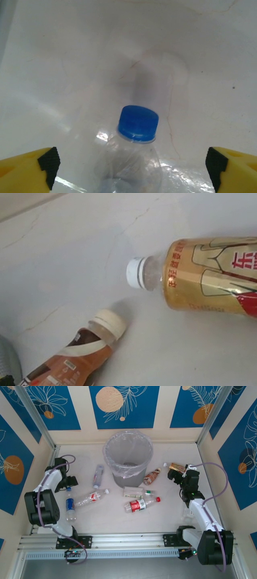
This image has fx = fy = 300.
the spot at 11,292 depth estimate (centimetres) = 41.2
the spot at 33,295 depth estimate (centimetres) = 39.2
the spot at 150,221 depth estimate (centimetres) = 37.6
the spot at 3,353 depth estimate (centimetres) = 32.4
